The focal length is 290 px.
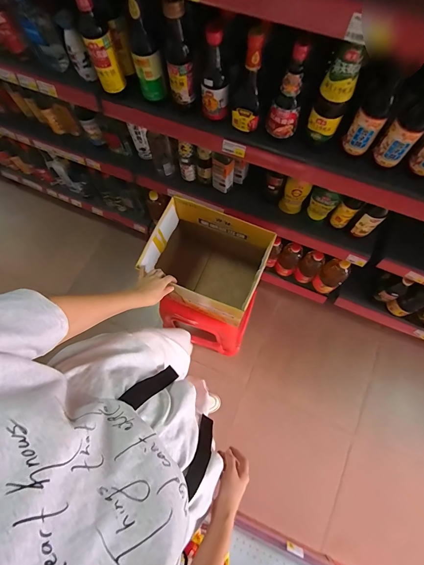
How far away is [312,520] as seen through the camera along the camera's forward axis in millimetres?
1140

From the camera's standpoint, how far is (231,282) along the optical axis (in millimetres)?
946

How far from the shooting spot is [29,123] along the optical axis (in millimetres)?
1176

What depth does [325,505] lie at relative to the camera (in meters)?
1.157

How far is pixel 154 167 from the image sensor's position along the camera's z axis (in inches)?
43.40

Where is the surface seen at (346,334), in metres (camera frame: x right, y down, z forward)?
(0.597, 0.229, 1.305)

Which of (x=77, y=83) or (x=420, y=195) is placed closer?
(x=420, y=195)

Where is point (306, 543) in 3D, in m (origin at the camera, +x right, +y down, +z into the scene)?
(0.357, 0.986, 1.112)

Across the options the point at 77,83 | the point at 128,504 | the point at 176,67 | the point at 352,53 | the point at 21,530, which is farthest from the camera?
the point at 77,83

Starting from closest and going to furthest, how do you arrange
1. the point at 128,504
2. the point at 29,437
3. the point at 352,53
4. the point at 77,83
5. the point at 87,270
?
the point at 29,437 → the point at 128,504 → the point at 352,53 → the point at 77,83 → the point at 87,270

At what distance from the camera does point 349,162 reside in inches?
28.03

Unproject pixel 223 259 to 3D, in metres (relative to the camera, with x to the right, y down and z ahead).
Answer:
(0.040, -0.078, 0.985)

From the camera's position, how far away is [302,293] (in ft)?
4.256

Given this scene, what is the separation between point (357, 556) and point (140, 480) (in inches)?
60.83

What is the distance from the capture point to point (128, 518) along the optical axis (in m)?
0.267

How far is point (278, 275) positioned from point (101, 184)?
0.888 m

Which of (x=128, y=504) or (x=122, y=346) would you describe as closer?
(x=128, y=504)

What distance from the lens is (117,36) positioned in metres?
0.661

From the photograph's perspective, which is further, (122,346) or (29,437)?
(122,346)

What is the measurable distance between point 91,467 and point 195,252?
802mm

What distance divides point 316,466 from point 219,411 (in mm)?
443

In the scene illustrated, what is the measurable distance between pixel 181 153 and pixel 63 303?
2.152 feet

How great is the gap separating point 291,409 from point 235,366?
0.300m
